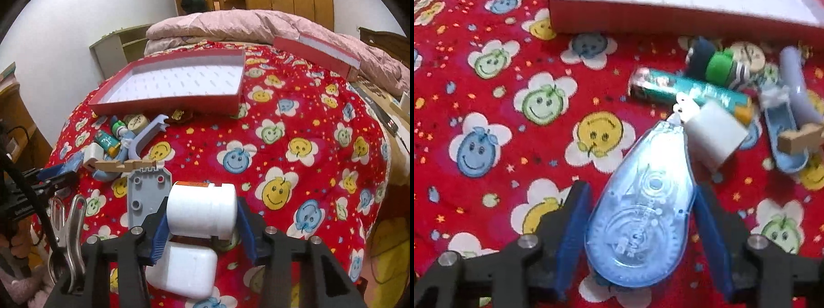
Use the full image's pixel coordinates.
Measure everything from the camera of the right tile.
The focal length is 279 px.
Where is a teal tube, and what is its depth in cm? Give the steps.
Location: (688, 90)
Edge pixels: (630, 79), (754, 112)
Span in the image = √((754 − 630)² + (112 − 79)²) = 128 px
Physical span ≈ 8.1 cm
Depth = focal length × physical span ÷ span in the image = 279 × 8.1 ÷ 128 = 17.7 cm
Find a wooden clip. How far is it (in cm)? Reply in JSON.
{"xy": [810, 136], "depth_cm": 14.1}
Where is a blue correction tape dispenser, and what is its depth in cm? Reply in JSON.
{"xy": [640, 215], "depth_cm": 11.0}
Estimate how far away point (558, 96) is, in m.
0.17
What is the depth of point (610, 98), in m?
0.17
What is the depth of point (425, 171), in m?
0.13
